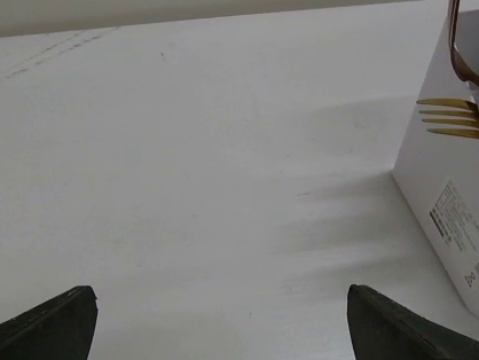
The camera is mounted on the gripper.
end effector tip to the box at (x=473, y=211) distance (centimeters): 20
